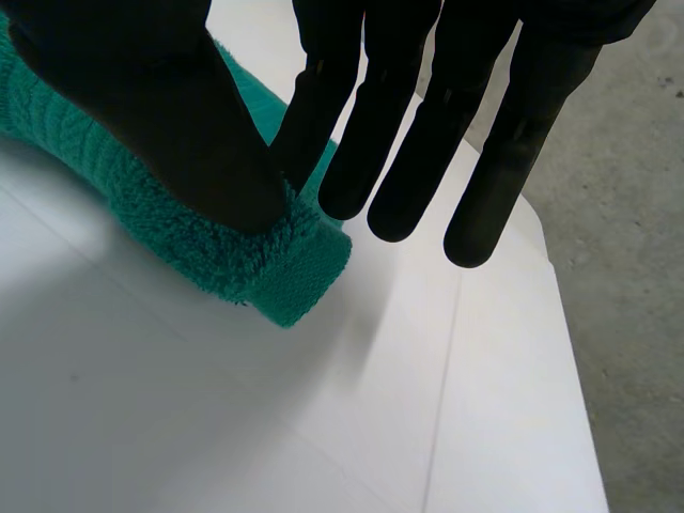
1. How much farther off is point (552, 386) than point (193, 384)?
Roughly 0.151 metres.
2. So how far away from us is point (609, 264) in this picture?
Maybe 0.620 metres.
3. How long would a straight line from point (388, 217) to point (526, 344) be?
0.214 metres or so.
